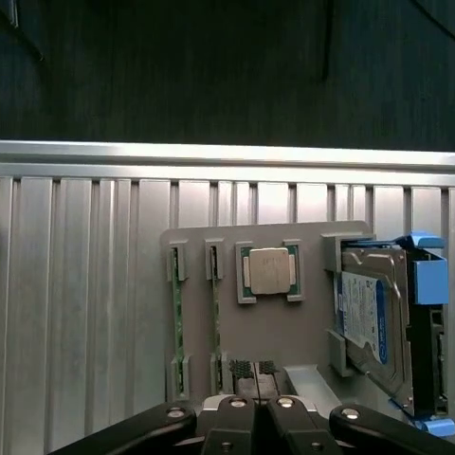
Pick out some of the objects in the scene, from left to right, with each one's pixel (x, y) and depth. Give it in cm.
1. computer processor chip: [269, 268], 35.4 cm
2. gray plastic tray: [277, 329], 36.5 cm
3. computer processor chip: [373, 315], 27.2 cm
4. blue object: [420, 240], 21.5 cm
5. blue object: [430, 277], 21.8 cm

